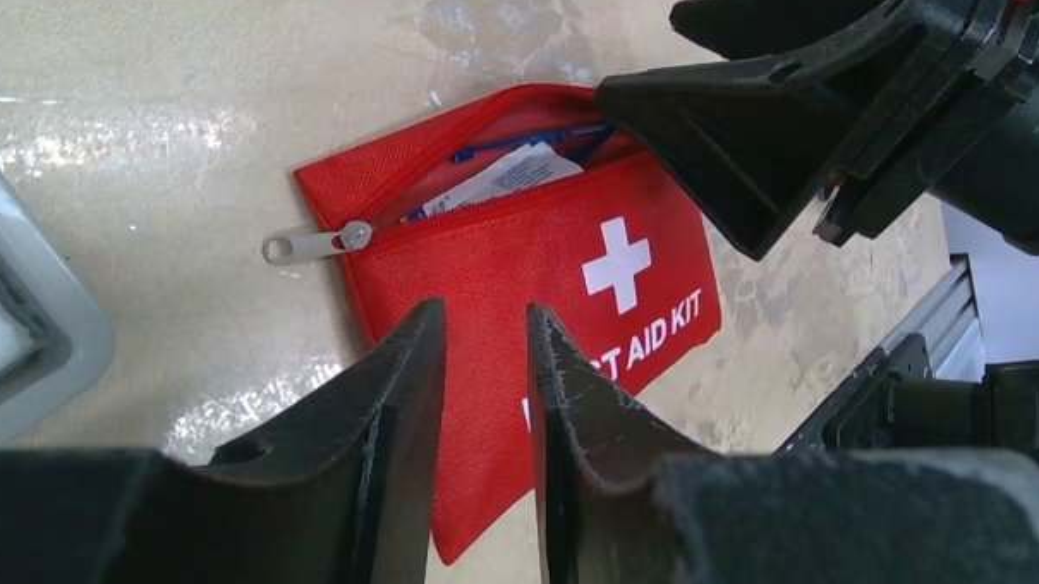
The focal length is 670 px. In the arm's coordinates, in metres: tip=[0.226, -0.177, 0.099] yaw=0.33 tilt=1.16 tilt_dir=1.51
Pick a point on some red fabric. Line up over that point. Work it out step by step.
Red fabric: pixel (504, 255)
Where the gripper would land: (309, 315)
Error right in the image ≈ 0.053 m
Error up in the image ≈ 0.020 m
Image right, in the arm's axes = (cos(yaw), sin(yaw)) = (cos(0.33), sin(0.33)) = (0.946, 0.324)
Image up, in the arm's axes = (-sin(yaw), cos(yaw)) = (-0.324, 0.946)
Move = error right * image right + error up * image up = 0.053 * (0.946, 0.324) + 0.020 * (-0.324, 0.946) = (0.044, 0.036) m
New position = tip + move = (0.226, -0.177) + (0.044, 0.036) = (0.270, -0.141) m
Length of the move = sqrt(0.044^2 + 0.036^2) = 0.057 m
Lined up already (within 0.02 m)? 0.057 >= 0.02, so no
